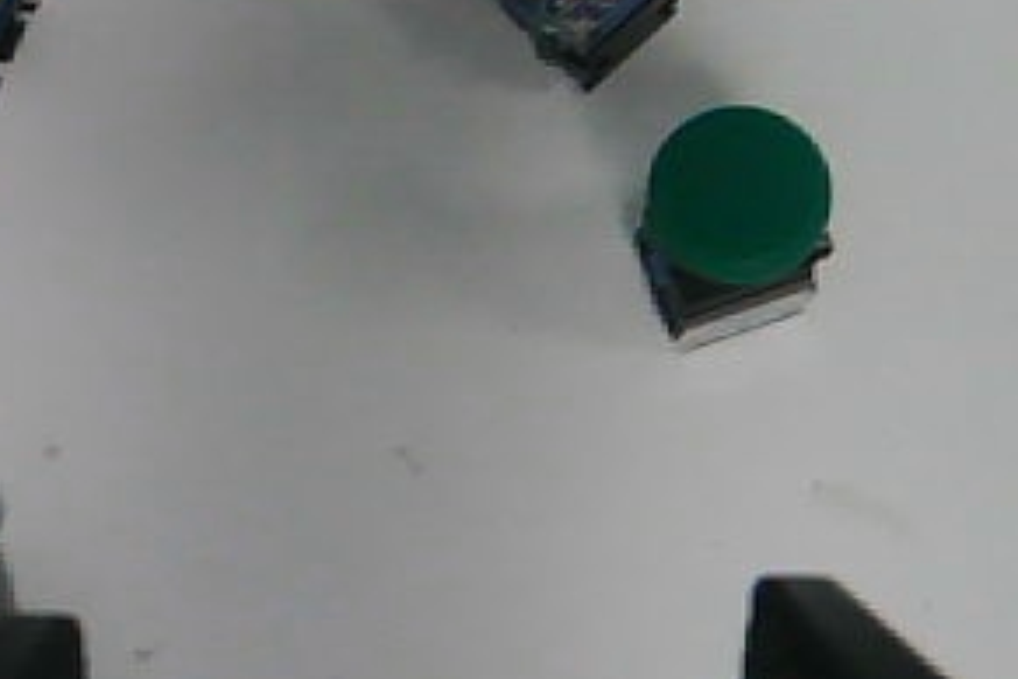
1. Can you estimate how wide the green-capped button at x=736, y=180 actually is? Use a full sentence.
The true width of the green-capped button at x=736, y=180 is 38 mm.
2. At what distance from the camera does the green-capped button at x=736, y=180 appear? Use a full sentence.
The distance between the camera and the green-capped button at x=736, y=180 comes out to 362 mm.
